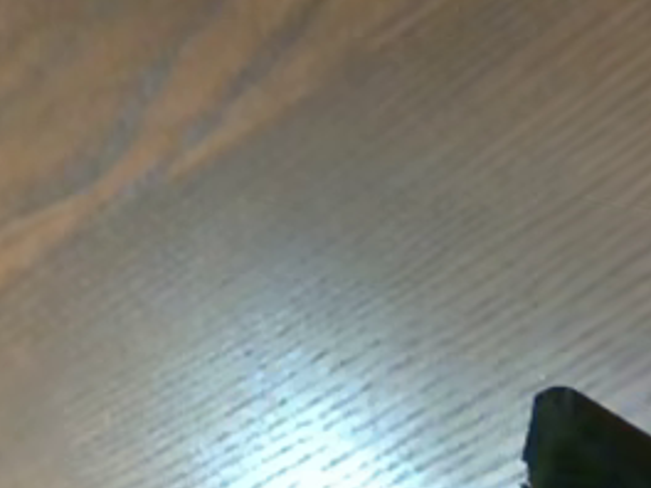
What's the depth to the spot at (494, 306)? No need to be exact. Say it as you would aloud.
Ten inches.
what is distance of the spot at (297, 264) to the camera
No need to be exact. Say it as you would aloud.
Ten inches.
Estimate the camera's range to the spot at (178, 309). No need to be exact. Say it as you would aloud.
Ten inches.
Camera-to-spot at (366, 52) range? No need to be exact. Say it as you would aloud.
Ten inches.
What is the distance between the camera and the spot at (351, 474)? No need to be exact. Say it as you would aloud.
Eleven inches.
